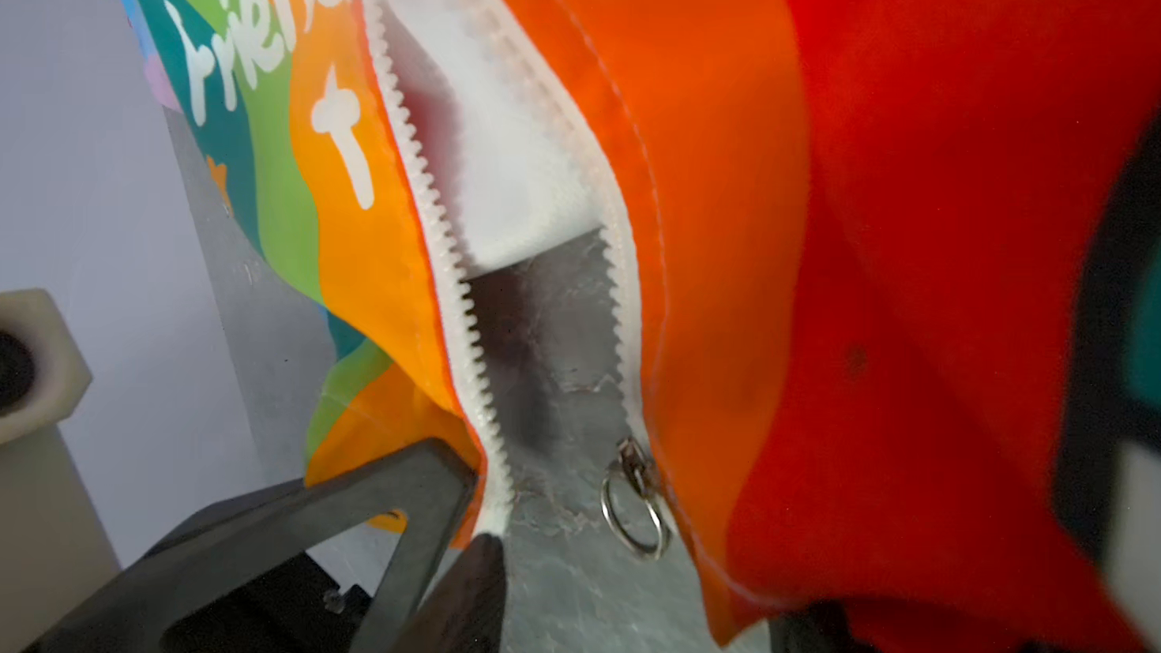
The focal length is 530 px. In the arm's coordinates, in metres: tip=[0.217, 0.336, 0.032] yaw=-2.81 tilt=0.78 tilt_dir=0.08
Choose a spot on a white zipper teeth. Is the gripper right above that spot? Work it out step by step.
White zipper teeth: at (462, 339)
Going straight down, the gripper lands at: (696, 501)
Error right in the picture: about -0.051 m
Error up in the picture: about 0.025 m
Picture right, in the arm's axes = (cos(yaw), sin(yaw)) = (cos(-2.81), sin(-2.81)) = (-0.946, -0.326)
Picture up, in the arm's axes = (-sin(yaw), cos(yaw)) = (0.326, -0.946)
Move = error right * picture right + error up * picture up = -0.051 * (-0.946, -0.326) + 0.025 * (0.326, -0.946) = (0.056, -0.007) m
New position = tip + move = (0.217, 0.336) + (0.056, -0.007) = (0.273, 0.329) m
Distance to move = sqrt(0.056^2 + (-0.007)^2) = 0.056 m
Lined up (within 0.02 m)? 0.056 >= 0.02, so no
